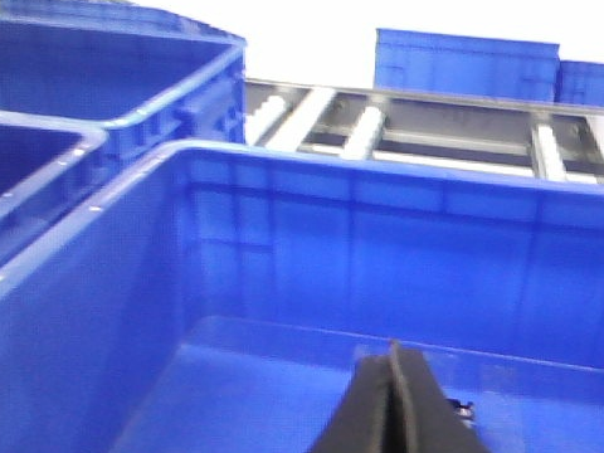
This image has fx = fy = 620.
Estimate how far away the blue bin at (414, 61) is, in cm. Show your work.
True span ≈ 41.0 cm
Edge pixels: (377, 58), (555, 73)
Apparent span = √((555 − 377)² + (73 − 58)²) = 179 px
Distance = focal length × true span ÷ apparent span = 620 × 41.0 ÷ 179 = 142.0 cm
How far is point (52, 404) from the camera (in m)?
0.35
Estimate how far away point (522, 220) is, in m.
0.46
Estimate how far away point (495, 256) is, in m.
0.47
